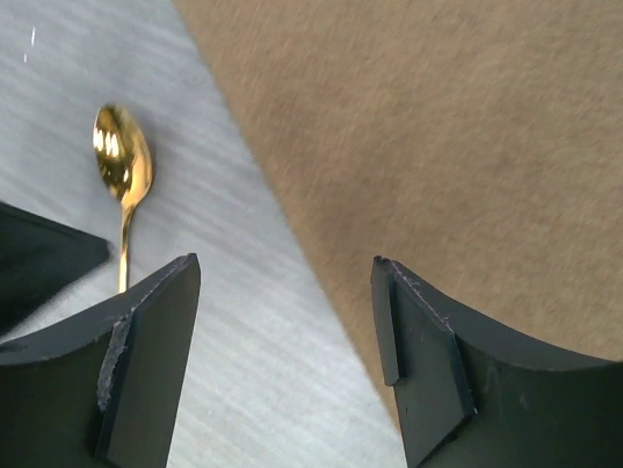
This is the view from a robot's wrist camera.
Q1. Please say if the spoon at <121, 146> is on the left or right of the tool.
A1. left

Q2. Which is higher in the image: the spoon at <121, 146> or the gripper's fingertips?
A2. the spoon at <121, 146>

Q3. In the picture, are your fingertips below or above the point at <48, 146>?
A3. below

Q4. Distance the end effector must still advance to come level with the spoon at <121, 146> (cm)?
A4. 13.6

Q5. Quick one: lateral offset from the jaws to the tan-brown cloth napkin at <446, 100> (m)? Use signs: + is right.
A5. 0.086

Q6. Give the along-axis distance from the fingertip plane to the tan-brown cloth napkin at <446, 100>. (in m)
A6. 0.128

